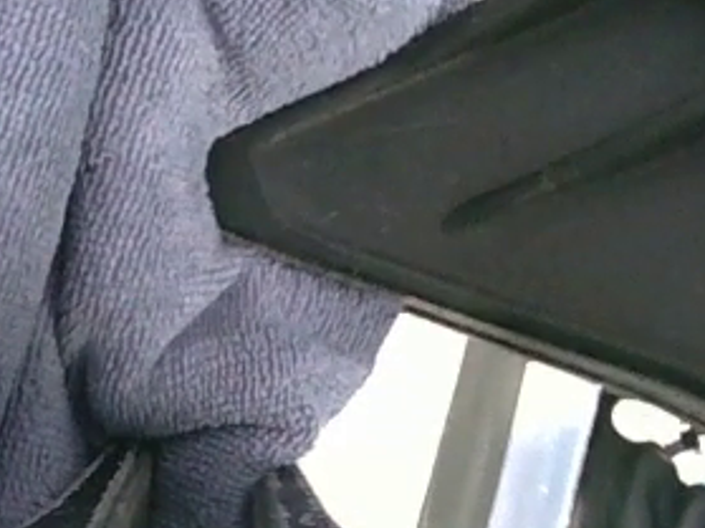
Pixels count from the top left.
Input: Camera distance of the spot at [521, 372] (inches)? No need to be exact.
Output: 20 inches
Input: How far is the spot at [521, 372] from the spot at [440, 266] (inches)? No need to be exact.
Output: 15 inches
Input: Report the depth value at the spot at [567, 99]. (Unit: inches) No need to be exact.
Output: 5 inches
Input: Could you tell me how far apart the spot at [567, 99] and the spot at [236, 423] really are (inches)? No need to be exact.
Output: 2 inches
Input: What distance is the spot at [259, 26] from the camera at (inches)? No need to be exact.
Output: 5 inches
